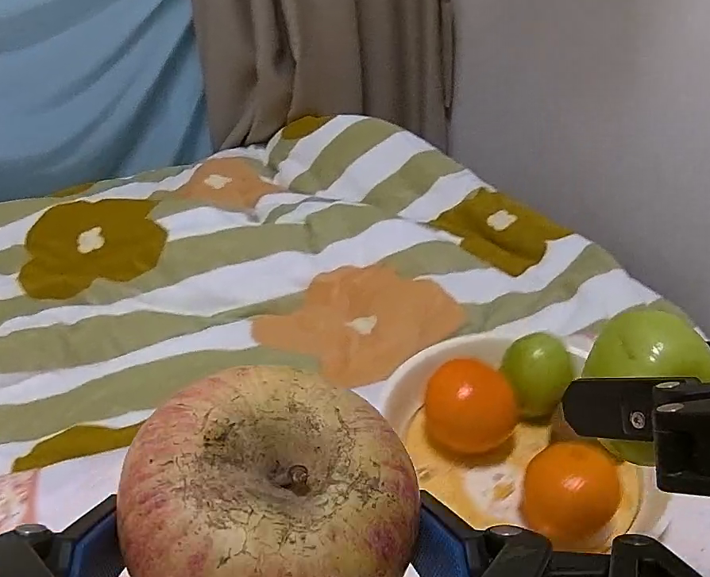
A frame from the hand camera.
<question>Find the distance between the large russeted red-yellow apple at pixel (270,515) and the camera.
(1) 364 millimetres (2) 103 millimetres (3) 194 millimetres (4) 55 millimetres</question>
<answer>2</answer>
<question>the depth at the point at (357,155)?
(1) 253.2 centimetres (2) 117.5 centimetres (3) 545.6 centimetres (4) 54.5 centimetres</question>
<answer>2</answer>
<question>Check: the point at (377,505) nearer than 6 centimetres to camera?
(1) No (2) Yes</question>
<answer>1</answer>
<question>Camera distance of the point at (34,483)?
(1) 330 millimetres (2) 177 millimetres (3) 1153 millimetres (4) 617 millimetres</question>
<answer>1</answer>
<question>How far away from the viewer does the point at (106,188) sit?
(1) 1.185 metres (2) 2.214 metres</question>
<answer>1</answer>
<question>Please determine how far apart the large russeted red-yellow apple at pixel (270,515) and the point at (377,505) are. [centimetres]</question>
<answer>2.2 centimetres</answer>
